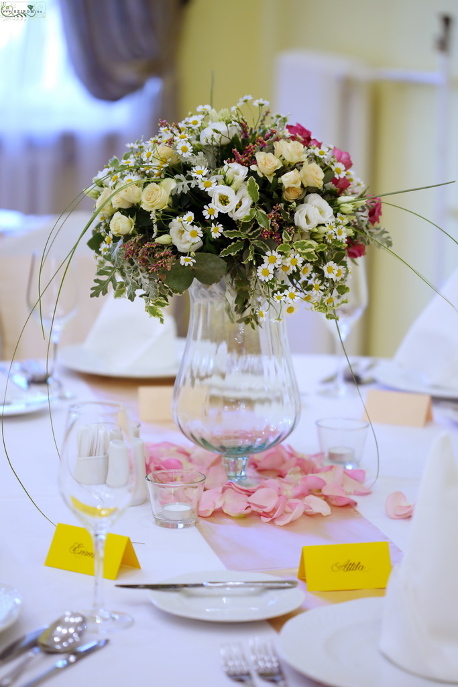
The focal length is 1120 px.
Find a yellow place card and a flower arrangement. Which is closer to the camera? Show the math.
Yellow place card: at (83, 551), depth ~ 116.8 cm
Flower arrangement: at (232, 215), depth ~ 128.5 cm
Compare the depths: 116.8 < 128.5
Answer: yellow place card
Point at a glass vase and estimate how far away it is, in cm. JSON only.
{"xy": [233, 382], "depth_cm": 138.3}
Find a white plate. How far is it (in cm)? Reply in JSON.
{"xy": [226, 599], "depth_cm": 107.5}
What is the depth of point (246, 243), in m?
1.32
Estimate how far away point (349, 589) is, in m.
1.14
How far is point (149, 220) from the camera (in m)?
1.35
